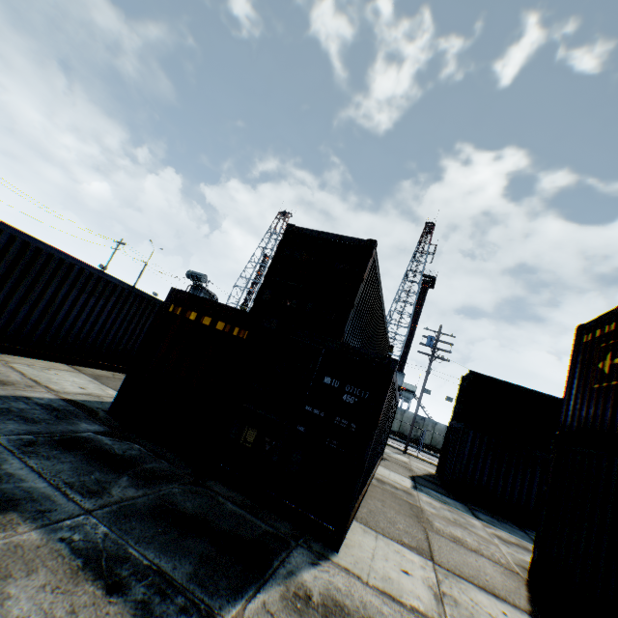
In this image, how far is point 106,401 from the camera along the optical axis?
7.38m

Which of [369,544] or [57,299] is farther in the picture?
[57,299]

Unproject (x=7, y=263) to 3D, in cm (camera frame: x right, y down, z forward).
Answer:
(-735, -112, 753)

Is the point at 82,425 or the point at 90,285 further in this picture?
the point at 90,285

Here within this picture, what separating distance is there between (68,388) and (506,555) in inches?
445

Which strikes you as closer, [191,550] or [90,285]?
[191,550]

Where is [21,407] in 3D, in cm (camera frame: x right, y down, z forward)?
(-486, 167, 522)

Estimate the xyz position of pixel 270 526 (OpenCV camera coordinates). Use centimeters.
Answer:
(-56, 320, 454)

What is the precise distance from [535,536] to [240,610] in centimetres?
727

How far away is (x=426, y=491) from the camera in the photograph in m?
11.7

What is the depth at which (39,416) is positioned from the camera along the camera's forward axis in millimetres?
5152

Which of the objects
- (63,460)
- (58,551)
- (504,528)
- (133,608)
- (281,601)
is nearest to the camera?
(133,608)

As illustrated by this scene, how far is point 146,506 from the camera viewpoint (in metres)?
3.84

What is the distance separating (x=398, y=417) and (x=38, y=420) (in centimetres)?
3792

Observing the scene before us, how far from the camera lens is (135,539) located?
3207 mm

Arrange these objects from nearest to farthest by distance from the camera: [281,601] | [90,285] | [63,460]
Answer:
[281,601]
[63,460]
[90,285]

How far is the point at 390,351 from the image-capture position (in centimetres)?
4991

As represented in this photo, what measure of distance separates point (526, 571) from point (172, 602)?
834 centimetres

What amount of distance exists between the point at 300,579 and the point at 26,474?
133 inches

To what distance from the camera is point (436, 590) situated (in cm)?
459

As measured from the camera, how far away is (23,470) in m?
3.60

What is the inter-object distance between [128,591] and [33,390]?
18.0ft

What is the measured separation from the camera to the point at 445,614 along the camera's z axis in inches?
160
